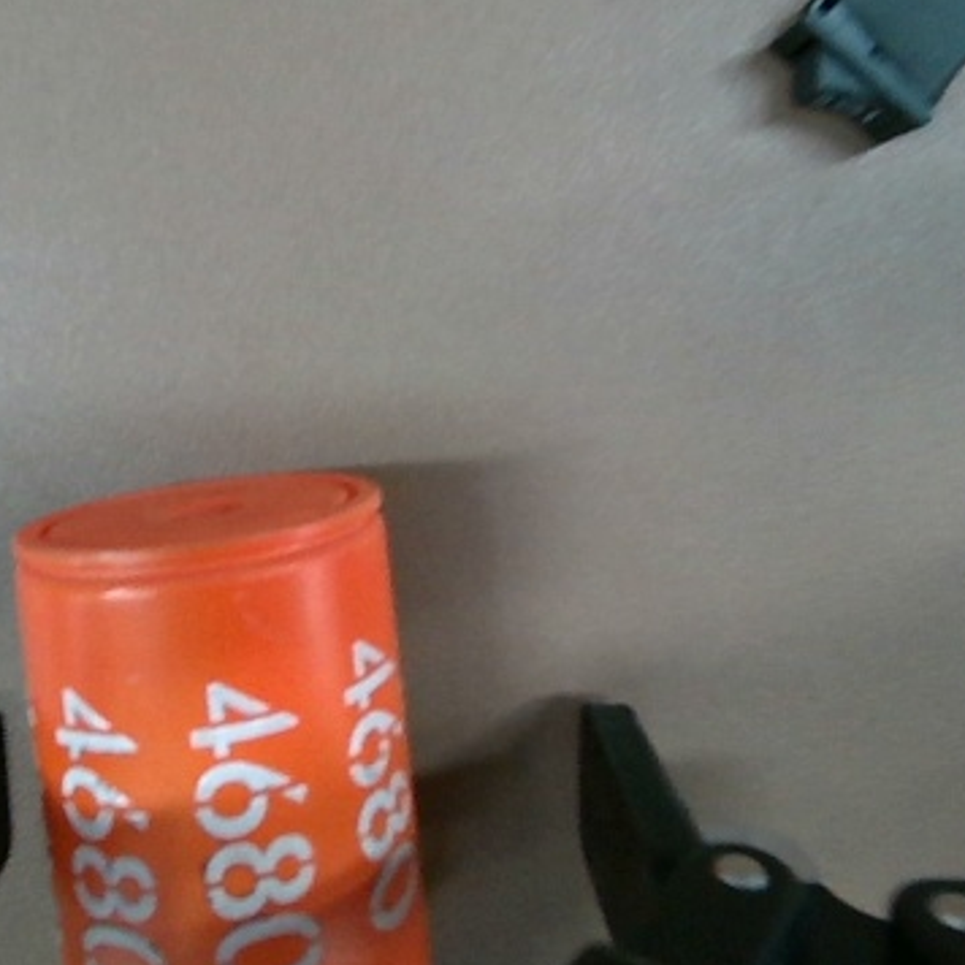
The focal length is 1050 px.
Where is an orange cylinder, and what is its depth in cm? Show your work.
Location: (207, 622)
Endpoints: (38, 761), (402, 721)
Size in pixels = sqrt((402 - 38)**2 + (761 - 721)**2) = 366 px
Physical size ~ 4.3 cm
Distance from the camera = focal length * physical size / size in pixels = 1050 * 4.3 / 366 = 12.3 cm
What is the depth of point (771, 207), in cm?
14.7
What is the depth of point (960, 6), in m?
0.132
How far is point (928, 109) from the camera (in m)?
0.135
